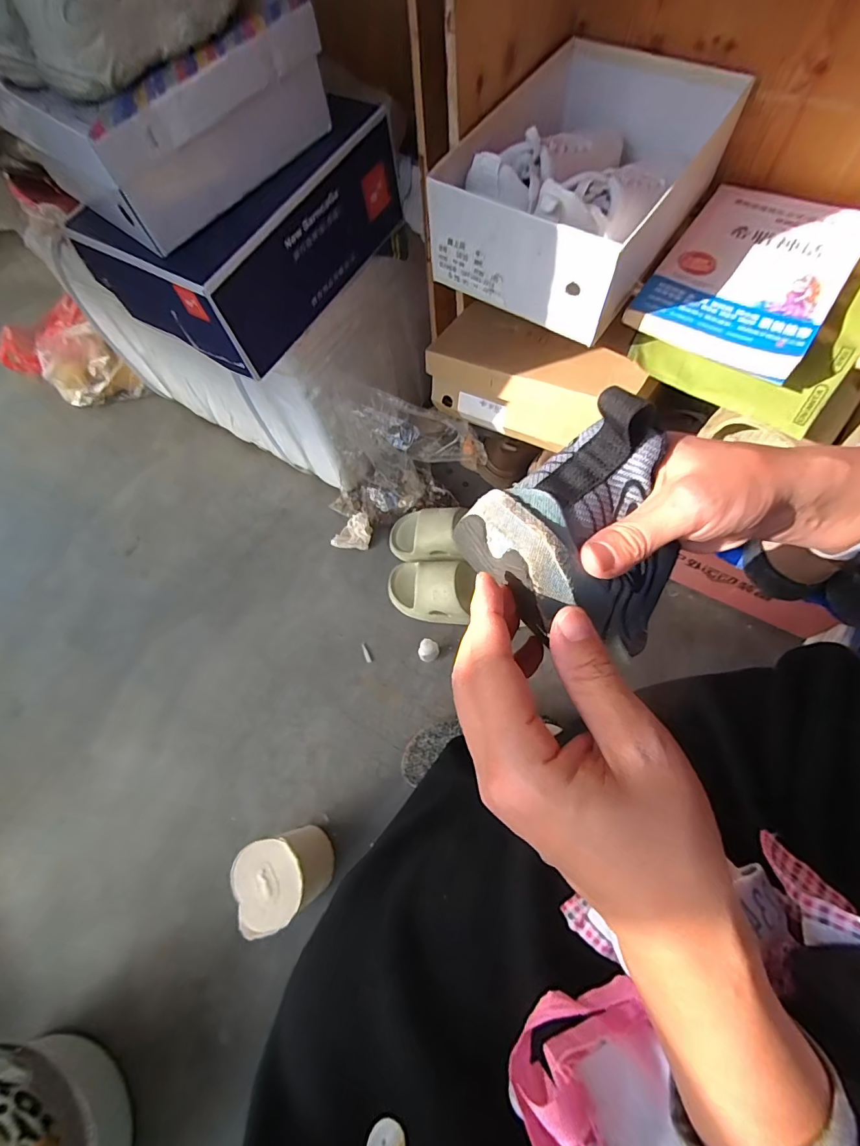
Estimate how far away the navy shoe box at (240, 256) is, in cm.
53.1
